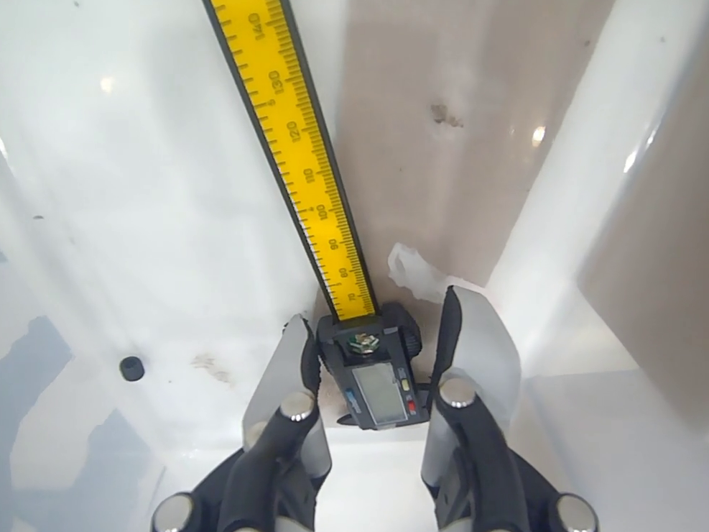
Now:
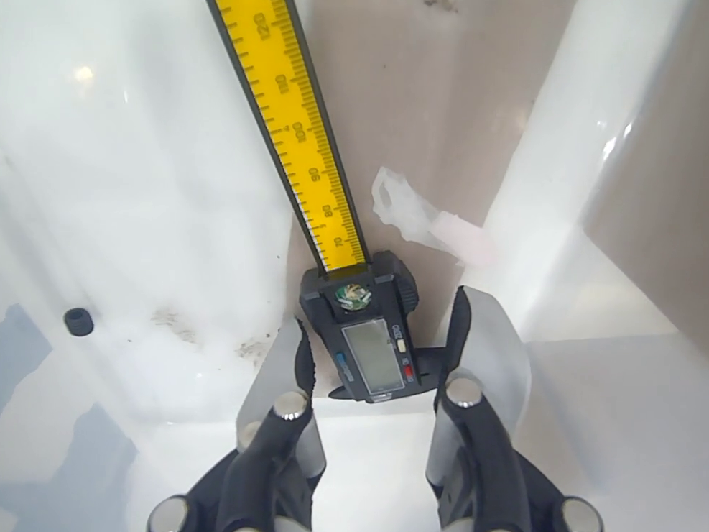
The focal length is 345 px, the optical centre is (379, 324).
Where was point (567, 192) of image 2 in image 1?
[561, 256]
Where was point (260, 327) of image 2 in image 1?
hidden
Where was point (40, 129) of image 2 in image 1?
[104, 216]
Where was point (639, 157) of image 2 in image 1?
[624, 233]
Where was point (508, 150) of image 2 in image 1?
[508, 226]
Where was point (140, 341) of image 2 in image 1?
[179, 381]
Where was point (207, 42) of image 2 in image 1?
[251, 153]
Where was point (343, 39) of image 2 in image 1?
[365, 148]
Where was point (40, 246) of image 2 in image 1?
[98, 306]
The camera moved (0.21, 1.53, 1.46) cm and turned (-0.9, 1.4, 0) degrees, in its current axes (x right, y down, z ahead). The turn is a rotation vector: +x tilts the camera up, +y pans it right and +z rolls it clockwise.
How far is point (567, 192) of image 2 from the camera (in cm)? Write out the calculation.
Match in image 1: (561, 256)
Lens distortion: small
Without the rotation = (561, 256) rotated by (0.9, -1.4, 0) degrees = (551, 251)
Disparity in y = 251 - 192 = 59 px
Pixels from centre = 251 - 324 = -73 px
Depth = (focal length × move down - pixels from centre × move ahead) / disparity = (345 × 1.53 - (-73) × 1.46) / 59 = (527.85 - (-106.58)) / 59 = 634.43 / 59 = 10.8 cm
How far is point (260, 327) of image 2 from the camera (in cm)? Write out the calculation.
Match in image 1: hidden, so can't triangulate
Estimated depth ≈ 12.9 cm
